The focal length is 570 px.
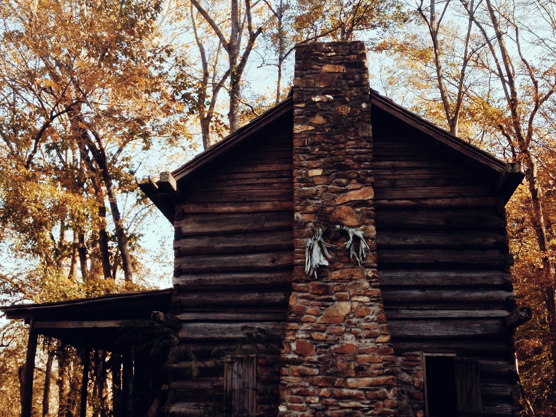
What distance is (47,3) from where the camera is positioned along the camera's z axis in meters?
18.2

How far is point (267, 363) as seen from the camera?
903 centimetres

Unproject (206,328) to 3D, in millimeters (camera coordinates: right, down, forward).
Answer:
(-1185, 1995, 9447)

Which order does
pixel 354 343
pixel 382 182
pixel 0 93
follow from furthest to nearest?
pixel 0 93, pixel 382 182, pixel 354 343

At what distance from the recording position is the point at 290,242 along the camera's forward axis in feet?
31.7

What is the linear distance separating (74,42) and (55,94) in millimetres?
1834

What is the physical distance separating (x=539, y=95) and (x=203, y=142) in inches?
462

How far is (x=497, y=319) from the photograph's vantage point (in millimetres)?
9012

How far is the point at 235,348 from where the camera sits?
8.61 m

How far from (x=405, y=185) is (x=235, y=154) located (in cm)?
311

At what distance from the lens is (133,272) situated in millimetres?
22561

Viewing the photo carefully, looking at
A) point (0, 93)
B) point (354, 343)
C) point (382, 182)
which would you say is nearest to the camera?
point (354, 343)

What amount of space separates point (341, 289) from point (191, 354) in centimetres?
245

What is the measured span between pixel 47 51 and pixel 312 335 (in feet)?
45.9

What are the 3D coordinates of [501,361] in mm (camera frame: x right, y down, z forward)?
(3499, 2389, 8864)

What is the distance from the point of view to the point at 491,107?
20.4 m

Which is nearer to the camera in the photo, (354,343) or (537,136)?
(354,343)

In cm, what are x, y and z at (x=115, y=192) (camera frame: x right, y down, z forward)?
(-605, -59, 2117)

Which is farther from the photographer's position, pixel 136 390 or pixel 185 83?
pixel 185 83

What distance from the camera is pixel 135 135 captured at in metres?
19.8

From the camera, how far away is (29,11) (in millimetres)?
17748

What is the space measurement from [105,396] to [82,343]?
5.27 meters

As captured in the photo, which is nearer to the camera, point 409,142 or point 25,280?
point 409,142
